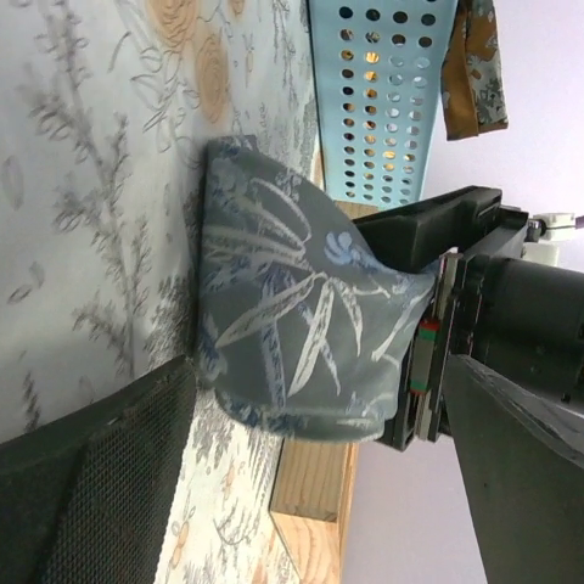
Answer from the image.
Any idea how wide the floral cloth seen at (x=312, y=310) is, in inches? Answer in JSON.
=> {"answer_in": 3.2}
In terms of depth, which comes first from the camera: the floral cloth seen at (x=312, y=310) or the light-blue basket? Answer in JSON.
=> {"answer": "floral cloth"}
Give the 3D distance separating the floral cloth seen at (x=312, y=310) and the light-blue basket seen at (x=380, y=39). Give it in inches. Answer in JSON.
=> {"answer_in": 8.5}
